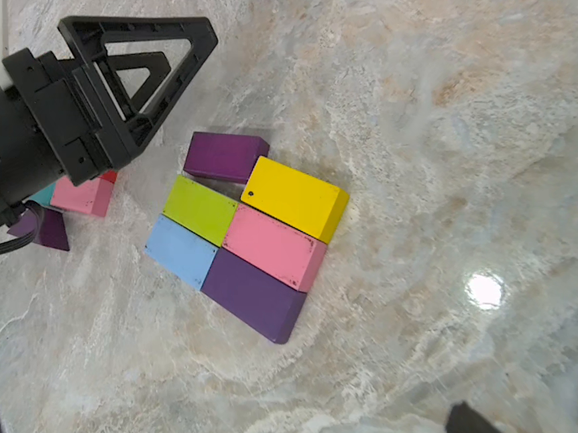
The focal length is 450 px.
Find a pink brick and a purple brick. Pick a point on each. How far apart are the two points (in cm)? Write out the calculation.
Pink brick: at (270, 244), depth ≈ 27.0 cm
Purple brick: at (257, 297), depth ≈ 26.4 cm
Gap across the image ≈ 2.9 cm
Depth gap = 27.0 − 26.4 = 0.6 cm
Distance = √(gap across the image² + depth gap²) = √(2.9² + 0.6²) = 3.0 cm
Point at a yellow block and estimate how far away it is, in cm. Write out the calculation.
Location: (306, 202)
Opposite edges: (250, 176), (340, 219)
Apparent size = √((340 − 250)² + (219 − 176)²) = 100 px
Actual size ≈ 6.3 cm
Distance from the camera = focal length × actual size ÷ apparent size = 450 × 6.3 ÷ 100 = 28.4 cm
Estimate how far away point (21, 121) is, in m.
0.23
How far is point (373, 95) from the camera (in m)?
0.28
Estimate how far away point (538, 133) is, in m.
0.22
